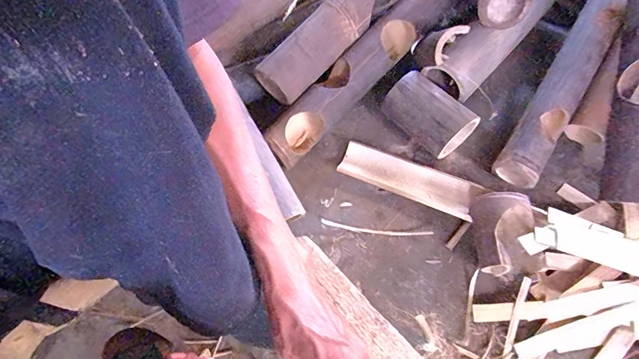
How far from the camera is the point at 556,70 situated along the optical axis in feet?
2.115

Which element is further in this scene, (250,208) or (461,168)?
(461,168)

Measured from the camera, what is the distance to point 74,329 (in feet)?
1.746

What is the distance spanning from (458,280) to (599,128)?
31.7 centimetres

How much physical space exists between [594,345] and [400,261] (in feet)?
0.836

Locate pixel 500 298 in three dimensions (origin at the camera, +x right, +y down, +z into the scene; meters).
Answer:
(0.238, 0.157, 0.507)

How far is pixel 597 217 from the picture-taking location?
1.834 ft

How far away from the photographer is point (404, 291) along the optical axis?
0.533m

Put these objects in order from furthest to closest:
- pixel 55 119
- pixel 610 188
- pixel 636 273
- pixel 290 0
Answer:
pixel 55 119 > pixel 290 0 > pixel 610 188 > pixel 636 273

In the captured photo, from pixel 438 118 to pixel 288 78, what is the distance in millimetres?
234

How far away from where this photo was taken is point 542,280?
1.638 feet

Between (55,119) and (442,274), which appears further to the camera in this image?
(55,119)

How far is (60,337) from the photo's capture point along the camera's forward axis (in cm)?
52.5

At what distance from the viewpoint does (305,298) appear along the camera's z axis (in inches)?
12.47

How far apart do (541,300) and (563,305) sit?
1.03 inches

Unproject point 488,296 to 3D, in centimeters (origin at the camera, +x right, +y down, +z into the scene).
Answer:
(22.4, 15.6, 51.2)

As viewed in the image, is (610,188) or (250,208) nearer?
(250,208)

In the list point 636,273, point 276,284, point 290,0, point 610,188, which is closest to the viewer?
point 276,284

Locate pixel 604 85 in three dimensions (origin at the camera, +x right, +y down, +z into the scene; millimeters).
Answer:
(426, -141, 575)

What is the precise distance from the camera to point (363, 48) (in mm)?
614

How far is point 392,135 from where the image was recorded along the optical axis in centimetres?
64.3

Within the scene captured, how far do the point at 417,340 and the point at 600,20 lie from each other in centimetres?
61.0

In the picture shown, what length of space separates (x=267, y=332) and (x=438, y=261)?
312 mm
